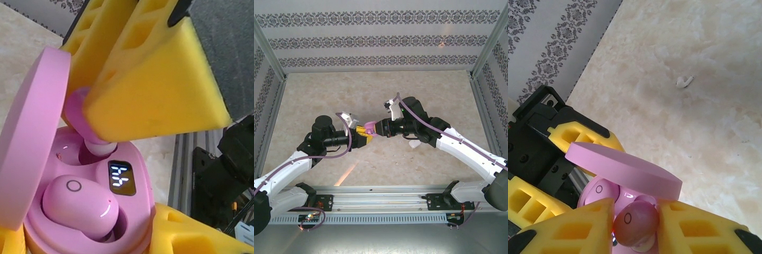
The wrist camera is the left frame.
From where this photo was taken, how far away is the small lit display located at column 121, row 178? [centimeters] 9.1 centimeters
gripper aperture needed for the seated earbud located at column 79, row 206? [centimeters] 1.4 centimeters
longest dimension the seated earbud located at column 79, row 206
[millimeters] 21 millimeters
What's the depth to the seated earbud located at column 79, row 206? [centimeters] 7.4 centimeters
